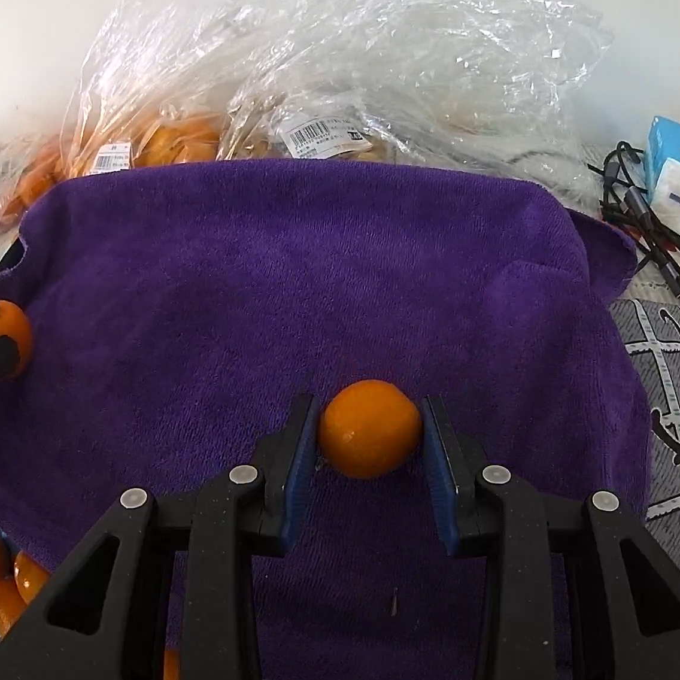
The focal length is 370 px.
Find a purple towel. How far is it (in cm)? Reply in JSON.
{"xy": [184, 299], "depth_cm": 16.6}
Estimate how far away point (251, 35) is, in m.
0.21
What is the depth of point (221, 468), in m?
0.12
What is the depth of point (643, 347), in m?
0.14
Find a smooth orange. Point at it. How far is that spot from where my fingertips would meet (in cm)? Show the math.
Where the fingertips would meet: pixel (372, 413), depth ≈ 12.9 cm
Smooth orange: pixel (370, 428), depth ≈ 10.0 cm
Ahead = object depth - fingertip depth = 10.0 - 12.9 = -2.9 cm
Right of the fingertips ≈ -0.1 cm
Down from the fingertips ≈ -0.4 cm
Straight-line distance = √(ahead² + right² + down²) = √((-2.9)² + (-0.1)² + (-0.4)²) = 2.9 cm
